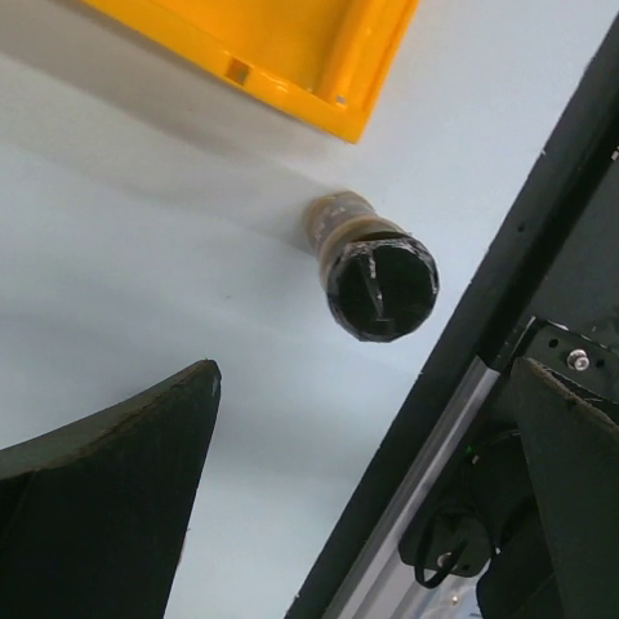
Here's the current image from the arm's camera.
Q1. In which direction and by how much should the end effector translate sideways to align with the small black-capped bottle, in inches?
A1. right by 0.2

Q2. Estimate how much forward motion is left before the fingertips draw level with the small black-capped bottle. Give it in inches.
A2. 1.6

